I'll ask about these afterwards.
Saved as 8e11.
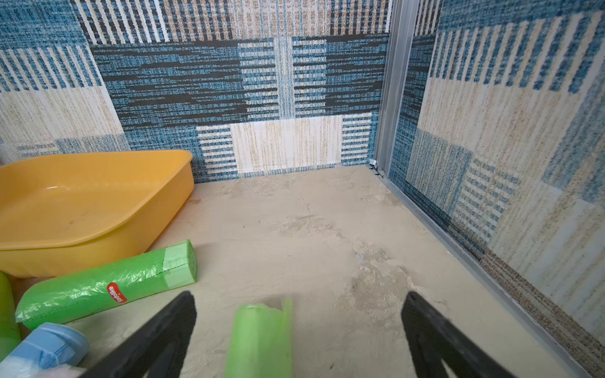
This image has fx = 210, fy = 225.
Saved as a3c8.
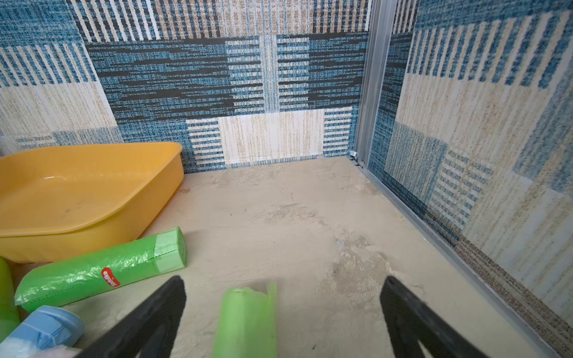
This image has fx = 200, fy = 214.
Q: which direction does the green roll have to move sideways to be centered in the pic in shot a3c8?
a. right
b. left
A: a. right
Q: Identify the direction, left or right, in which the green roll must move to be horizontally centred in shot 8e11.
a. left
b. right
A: b. right
